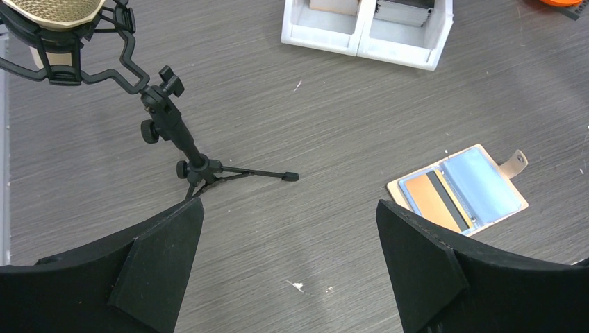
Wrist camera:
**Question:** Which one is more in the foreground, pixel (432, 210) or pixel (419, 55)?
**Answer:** pixel (432, 210)

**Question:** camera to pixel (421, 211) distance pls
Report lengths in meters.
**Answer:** 0.384m

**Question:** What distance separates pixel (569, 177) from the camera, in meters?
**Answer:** 0.410m

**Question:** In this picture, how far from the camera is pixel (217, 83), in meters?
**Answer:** 0.471m

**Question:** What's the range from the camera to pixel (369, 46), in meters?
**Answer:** 0.451m

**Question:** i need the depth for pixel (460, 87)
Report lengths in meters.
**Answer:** 0.470m

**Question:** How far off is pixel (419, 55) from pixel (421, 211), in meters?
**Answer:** 0.234m

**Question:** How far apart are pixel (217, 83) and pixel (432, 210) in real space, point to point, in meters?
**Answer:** 0.363m

